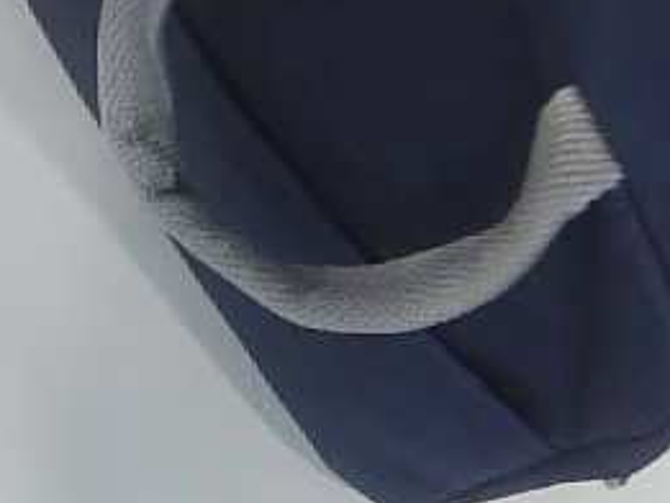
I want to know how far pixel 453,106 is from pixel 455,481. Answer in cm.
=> Approximately 13.9 cm.
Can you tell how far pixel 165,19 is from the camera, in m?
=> Approximately 0.300 m.
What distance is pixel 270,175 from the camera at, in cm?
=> Approximately 30.6 cm.
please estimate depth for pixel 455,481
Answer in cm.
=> Approximately 36.1 cm.
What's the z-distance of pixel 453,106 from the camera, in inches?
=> Approximately 10.3 in.
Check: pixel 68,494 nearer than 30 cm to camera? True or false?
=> False.
